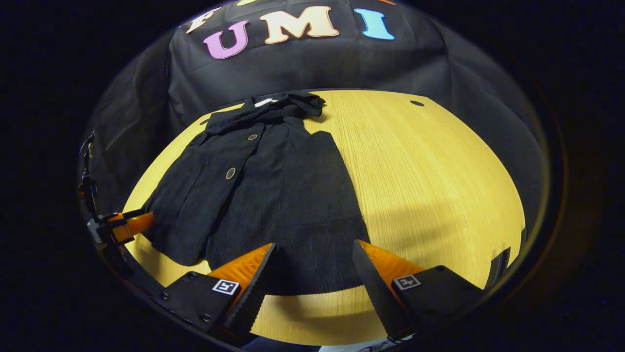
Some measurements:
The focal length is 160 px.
(1) For my depth test, please say which of the spot at pixel (x=301, y=279) and the spot at pixel (x=347, y=128) is the farther object.
Solution: spot at pixel (x=347, y=128)
(2) For my depth test, please say which of the spot at pixel (x=402, y=236) and the spot at pixel (x=437, y=173) is the farther object.
Solution: spot at pixel (x=437, y=173)
(3) How far are the spot at pixel (x=402, y=236) and the spot at pixel (x=334, y=261) from each other? (in centimeters)
Solution: 7.6
(4) For this image, determine the depth of the spot at pixel (x=349, y=239). (in centimeters)
Solution: 15.3
(5) Please compute the straight-line distance between the spot at pixel (x=442, y=211) and the spot at pixel (x=347, y=128). (in centimeters)
Solution: 23.9
(6) Tell me the distance from the camera to the spot at pixel (x=442, y=211). (in centimeters)
Solution: 14.9
(7) What distance is the spot at pixel (x=334, y=261) from the camera at? (in centimeters)
Solution: 14.1
(8) How far is it from the spot at pixel (x=301, y=279) over to the spot at pixel (x=349, y=239)? (in centimeters)
Solution: 6.6
